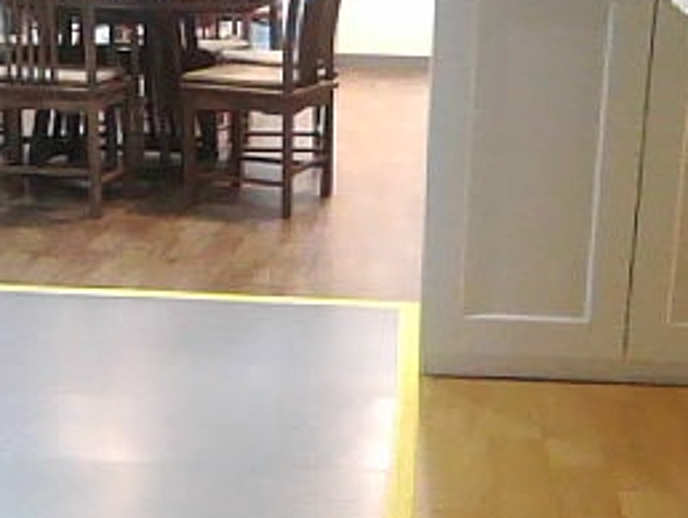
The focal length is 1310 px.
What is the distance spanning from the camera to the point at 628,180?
293.9 cm

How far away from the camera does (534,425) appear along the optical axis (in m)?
2.788

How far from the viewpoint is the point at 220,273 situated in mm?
3957

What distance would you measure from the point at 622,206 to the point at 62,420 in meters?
1.325

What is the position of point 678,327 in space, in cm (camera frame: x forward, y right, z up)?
(301.3, 78.2, -16.1)

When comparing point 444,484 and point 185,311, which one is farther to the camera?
point 185,311

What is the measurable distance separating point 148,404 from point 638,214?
3.885 ft

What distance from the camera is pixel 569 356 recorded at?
10.014 feet

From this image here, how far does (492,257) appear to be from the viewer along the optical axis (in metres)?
3.024

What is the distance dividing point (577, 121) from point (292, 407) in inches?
35.57

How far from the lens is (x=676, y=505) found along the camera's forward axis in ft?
7.891

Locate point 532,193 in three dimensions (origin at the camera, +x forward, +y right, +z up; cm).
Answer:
(297.3, 43.0, 14.8)

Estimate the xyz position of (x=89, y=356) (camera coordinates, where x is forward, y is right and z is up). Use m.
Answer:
(3.240, -0.618, -0.240)

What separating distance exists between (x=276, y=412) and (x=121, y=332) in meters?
0.708

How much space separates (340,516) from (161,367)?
0.924 meters

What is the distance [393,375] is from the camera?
309.0 centimetres

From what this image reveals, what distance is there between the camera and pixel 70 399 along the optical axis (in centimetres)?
297.9

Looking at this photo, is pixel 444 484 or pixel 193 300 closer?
pixel 444 484

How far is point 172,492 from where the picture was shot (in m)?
2.488

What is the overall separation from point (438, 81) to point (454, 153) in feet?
0.553
